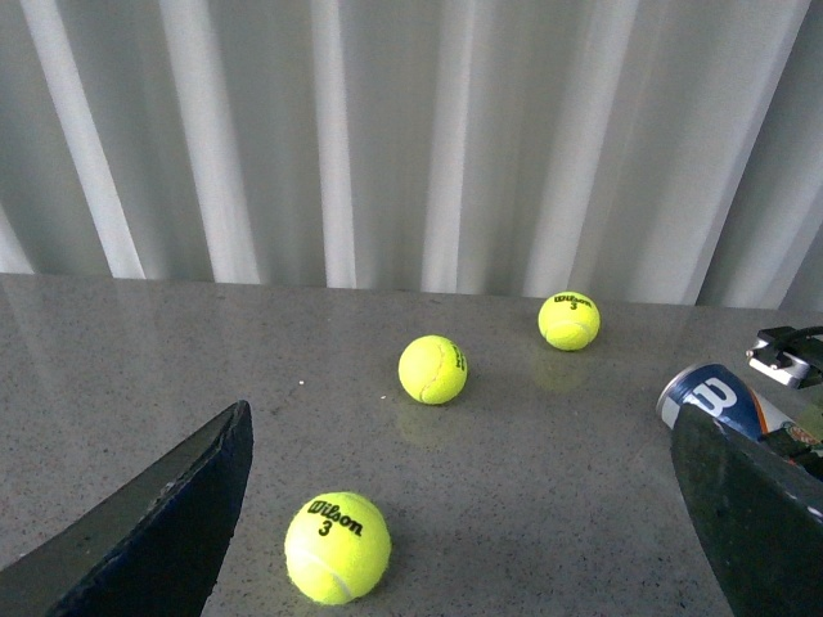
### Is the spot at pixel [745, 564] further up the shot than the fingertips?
No.

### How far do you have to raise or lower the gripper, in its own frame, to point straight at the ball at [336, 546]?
It's 208 mm down in the gripper's frame.

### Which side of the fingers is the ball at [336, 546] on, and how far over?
About 54 mm left.

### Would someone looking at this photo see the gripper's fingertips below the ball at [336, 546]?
No.

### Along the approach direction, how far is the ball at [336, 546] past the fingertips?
The ball at [336, 546]: 122 mm.

